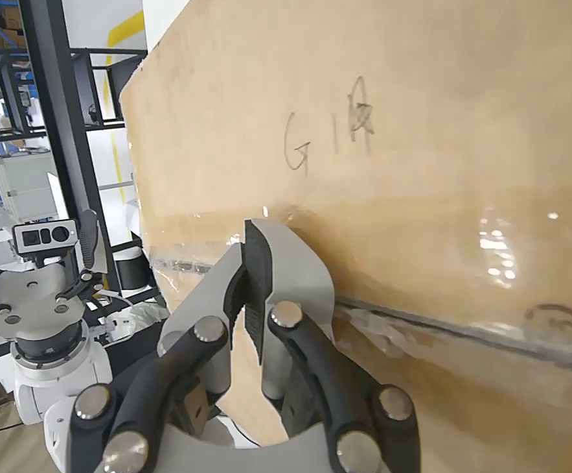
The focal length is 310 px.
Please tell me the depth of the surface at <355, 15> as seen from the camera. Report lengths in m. The camera is 0.081m from the surface at <355, 15>.
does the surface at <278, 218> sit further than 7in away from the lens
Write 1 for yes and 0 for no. 0
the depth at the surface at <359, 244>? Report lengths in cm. Looks like 9.9cm.
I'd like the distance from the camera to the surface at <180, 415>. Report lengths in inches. Roughly 2.8in.
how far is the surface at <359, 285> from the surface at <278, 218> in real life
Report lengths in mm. roughly 40mm
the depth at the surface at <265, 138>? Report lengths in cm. 11.7cm.
